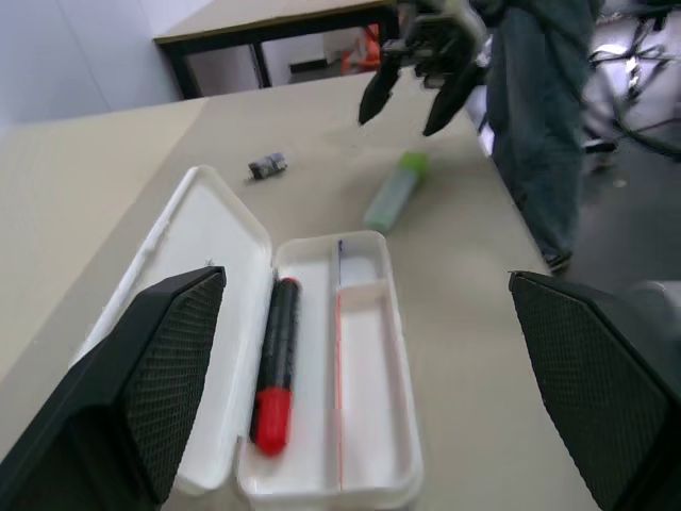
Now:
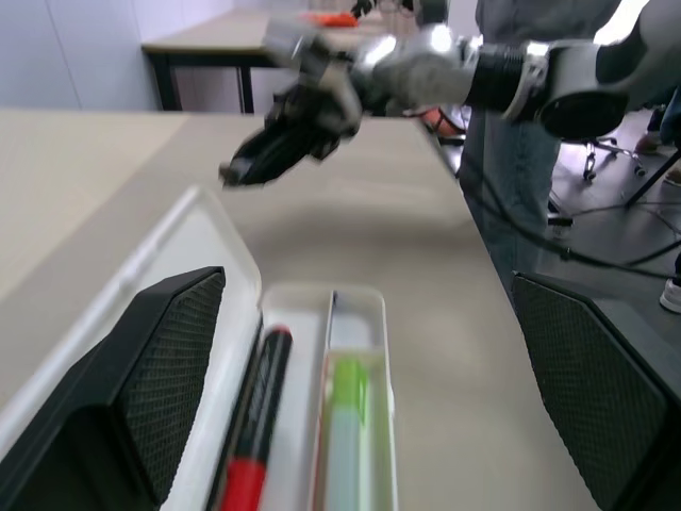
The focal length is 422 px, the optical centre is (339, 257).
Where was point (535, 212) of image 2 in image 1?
[570, 142]
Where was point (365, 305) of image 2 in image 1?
[368, 246]
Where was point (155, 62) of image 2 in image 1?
[170, 52]
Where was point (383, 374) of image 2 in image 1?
[389, 303]
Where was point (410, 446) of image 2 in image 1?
[415, 361]
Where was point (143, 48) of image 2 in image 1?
[155, 41]
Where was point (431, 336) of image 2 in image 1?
[436, 267]
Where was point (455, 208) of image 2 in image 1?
[463, 145]
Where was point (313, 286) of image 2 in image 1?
[324, 236]
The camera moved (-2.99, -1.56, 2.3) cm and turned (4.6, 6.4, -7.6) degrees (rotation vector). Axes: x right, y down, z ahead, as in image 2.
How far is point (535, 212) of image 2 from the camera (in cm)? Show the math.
Match in image 1: (570, 142)
Lens distortion: small
Without the rotation = (570, 142) rotated by (-4.6, -6.4, 7.6) degrees = (519, 209)
Parallax in x = 519 - 535 = -16 px
Pixels from centre = 519 - 339 = 180 px
Depth = (focal length * move right - pixels from centre * move ahead) / parallax = (422 * (-2.99) - 180 * 2.3) / (-16) = (-1261.78 - 414) / (-16) = -1675.78 / (-16) = 104.7 cm
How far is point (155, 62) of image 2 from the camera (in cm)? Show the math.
Match in image 1: (170, 52)
Lens distortion: small
Without the rotation = (170, 52) rotated by (-4.6, -6.4, 7.6) degrees = (148, 60)
Parallax in x = 148 - 155 = -7 px, too small to triangulate
Depth by eye: about 107.1 cm
